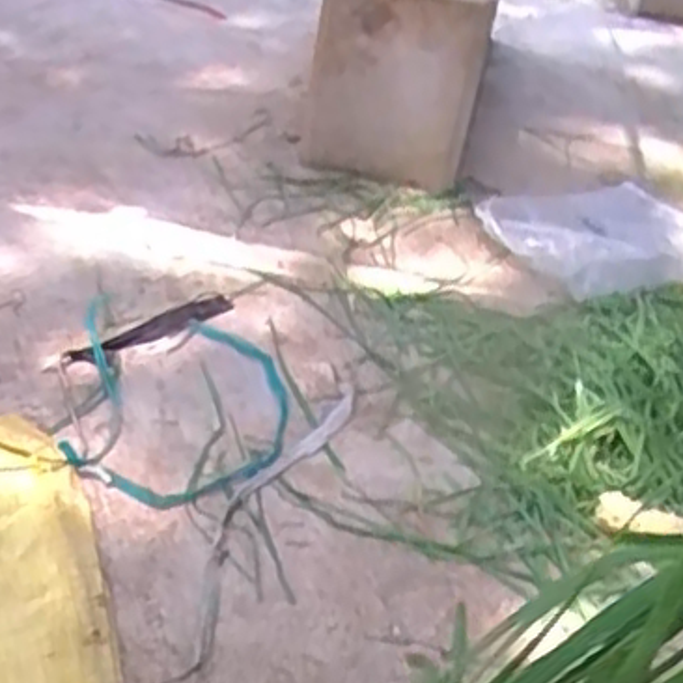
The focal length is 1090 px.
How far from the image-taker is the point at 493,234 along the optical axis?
5.515ft

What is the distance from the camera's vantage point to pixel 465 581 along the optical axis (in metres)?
1.05

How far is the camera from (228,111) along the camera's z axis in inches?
81.82

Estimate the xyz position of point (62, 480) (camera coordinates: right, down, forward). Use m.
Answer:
(-0.285, 0.142, 1.098)

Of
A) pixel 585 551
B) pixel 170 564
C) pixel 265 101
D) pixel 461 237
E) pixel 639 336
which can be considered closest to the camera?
pixel 170 564

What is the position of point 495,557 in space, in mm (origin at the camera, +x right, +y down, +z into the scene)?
(155, 218, 1096)

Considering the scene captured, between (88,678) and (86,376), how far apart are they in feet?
1.45

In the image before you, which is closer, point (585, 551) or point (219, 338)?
point (585, 551)

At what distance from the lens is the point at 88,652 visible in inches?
36.15

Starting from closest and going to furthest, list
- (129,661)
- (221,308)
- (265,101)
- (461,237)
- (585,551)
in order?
(129,661) < (585,551) < (221,308) < (461,237) < (265,101)

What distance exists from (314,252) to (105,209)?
1.059 ft

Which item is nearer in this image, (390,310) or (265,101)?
(390,310)

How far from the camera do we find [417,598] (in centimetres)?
103.1

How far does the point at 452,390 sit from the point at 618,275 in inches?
16.07

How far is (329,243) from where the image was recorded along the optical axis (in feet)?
5.57

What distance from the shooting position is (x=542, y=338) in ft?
4.31

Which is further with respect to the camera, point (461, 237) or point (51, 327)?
point (461, 237)

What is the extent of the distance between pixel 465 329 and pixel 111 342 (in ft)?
1.54

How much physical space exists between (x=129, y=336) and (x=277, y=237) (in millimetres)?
412

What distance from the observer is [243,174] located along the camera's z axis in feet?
6.14

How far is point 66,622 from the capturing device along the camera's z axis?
94.1cm

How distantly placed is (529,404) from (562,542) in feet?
0.59

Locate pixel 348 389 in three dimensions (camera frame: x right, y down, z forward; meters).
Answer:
(0.008, 0.059, 1.348)
